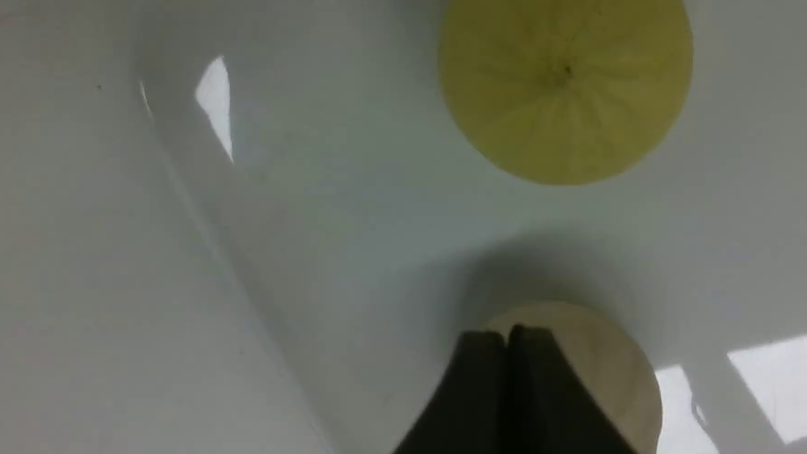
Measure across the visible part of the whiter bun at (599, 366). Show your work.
Actual size: about 4.3 cm
Opposite edges: (525, 305), (662, 418)
Size in the image = sqrt((662 - 525)^2 + (418 - 305)^2) = 178 px
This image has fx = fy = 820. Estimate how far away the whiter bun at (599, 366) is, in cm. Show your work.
Depth = focal length * actual size / size in the image = 820 * 4.3 / 178 = 19.8 cm
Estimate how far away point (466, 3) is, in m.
0.171
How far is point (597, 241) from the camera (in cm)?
21.4
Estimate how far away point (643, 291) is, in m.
0.216
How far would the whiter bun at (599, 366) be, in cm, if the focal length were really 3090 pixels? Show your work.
Depth = focal length * actual size / size in the image = 3090 * 4.3 / 178 = 74.6 cm
